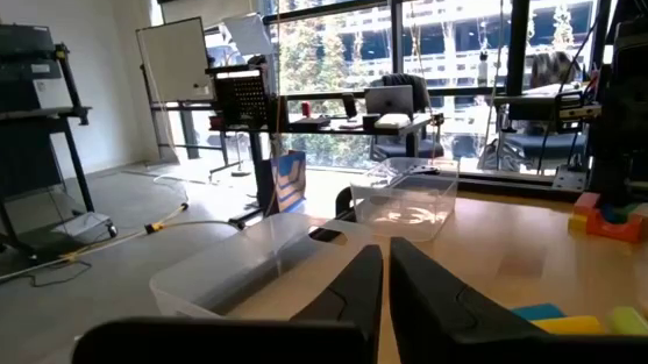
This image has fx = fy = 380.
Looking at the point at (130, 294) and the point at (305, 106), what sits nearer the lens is the point at (130, 294).
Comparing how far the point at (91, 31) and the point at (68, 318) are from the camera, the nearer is the point at (68, 318).
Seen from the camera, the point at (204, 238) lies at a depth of 275cm.
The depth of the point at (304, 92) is 395cm.
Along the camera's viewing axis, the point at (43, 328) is 185cm out.
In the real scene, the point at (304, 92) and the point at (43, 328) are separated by 291cm, point to point.
